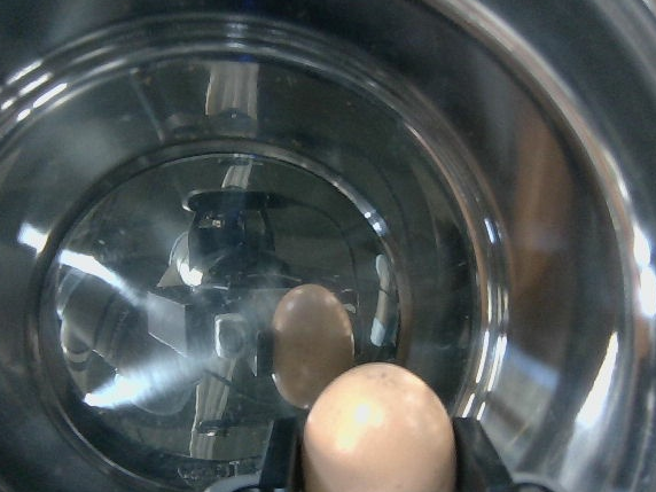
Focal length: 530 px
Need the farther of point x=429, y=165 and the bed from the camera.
Not visible
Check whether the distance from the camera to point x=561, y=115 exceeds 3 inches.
Yep
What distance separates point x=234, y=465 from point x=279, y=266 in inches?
2.9
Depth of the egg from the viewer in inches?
5.1
